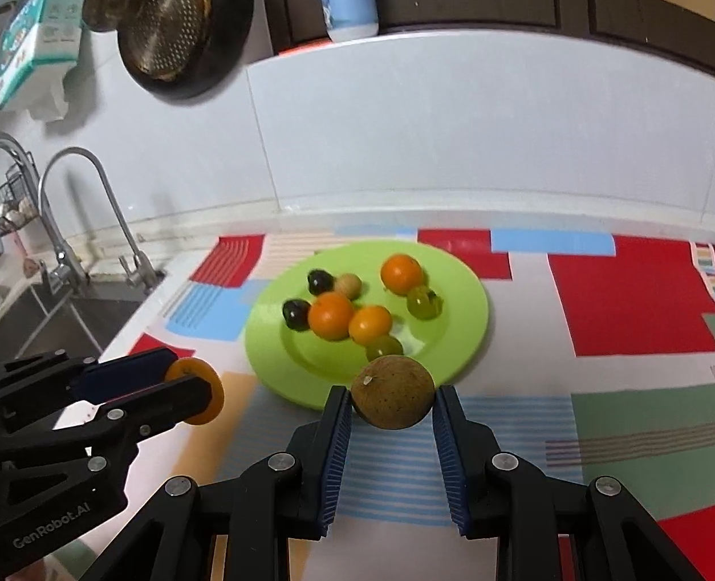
(1) Going by depth from the camera, is the green plate at x=461, y=331 the nearer one relative to the brown round fruit at x=393, y=392? (Y/N)
Solution: N
(2) Work out how far the patterned mat at x=644, y=303 is from the camera's viewpoint.
Solution: Approx. 26.7 cm
(3) Need to know the nearer one: the spot at pixel x=575, y=187 or the spot at pixel x=309, y=488.
Solution: The spot at pixel x=309, y=488
(4) Okay, the spot at pixel x=434, y=550 versus the spot at pixel x=227, y=415: which one's closer to the camera?
Solution: The spot at pixel x=434, y=550
(5) Depth of the spot at pixel x=466, y=426 from the viewer?
Solution: Approx. 8.6 cm
(6) How far would I have to move to get from the green plate at x=461, y=331 to the brown round fruit at x=393, y=392 in a straight line?
Solution: Approx. 18.1 cm
(7) The spot at pixel x=325, y=322 is how far from the camera?
Solution: Approx. 28.9 cm
(8) depth from camera for the spot at pixel x=233, y=275
Solution: Approx. 43.0 cm
